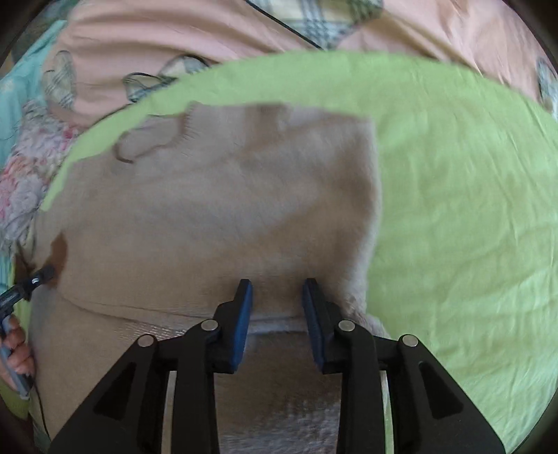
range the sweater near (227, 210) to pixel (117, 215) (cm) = 13.4
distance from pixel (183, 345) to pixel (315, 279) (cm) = 7.5
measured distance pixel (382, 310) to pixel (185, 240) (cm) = 14.3
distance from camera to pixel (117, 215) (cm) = 18.2
